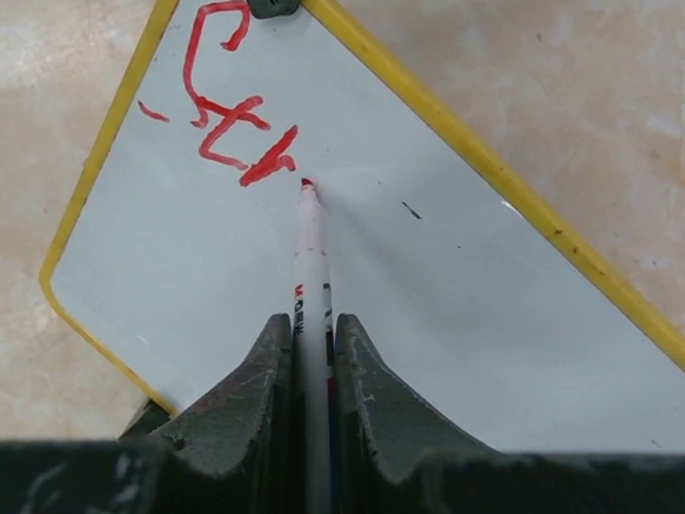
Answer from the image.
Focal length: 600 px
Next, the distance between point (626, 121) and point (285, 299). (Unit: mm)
roughly 256 millimetres
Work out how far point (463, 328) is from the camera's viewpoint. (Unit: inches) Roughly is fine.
roughly 8 inches
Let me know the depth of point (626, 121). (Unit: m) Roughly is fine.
roughly 0.36 metres
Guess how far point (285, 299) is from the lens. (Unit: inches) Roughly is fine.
roughly 9 inches
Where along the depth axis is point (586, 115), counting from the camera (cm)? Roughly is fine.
roughly 36 centimetres
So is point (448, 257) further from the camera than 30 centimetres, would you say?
nope
